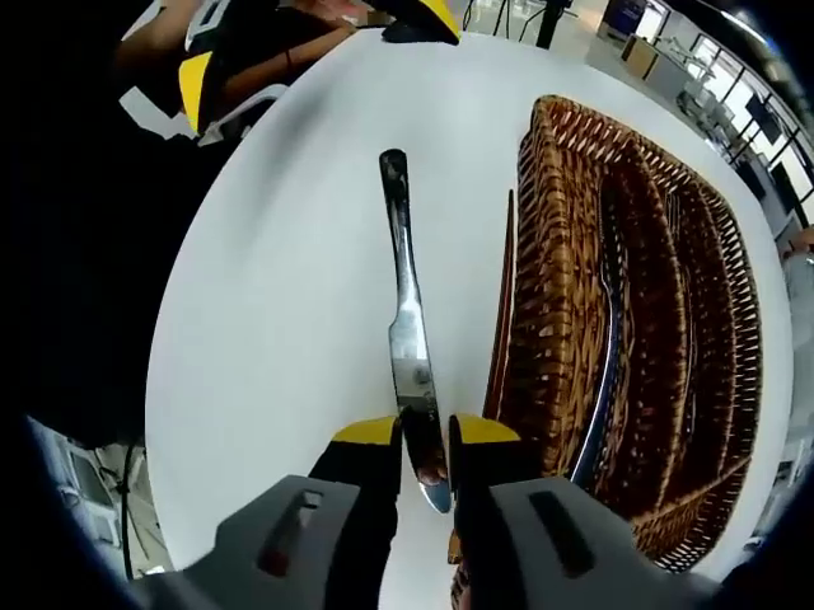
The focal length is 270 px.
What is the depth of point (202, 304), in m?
0.138
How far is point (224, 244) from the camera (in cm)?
15.2
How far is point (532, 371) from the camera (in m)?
0.099
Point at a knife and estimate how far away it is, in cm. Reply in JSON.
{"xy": [413, 384], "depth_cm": 12.7}
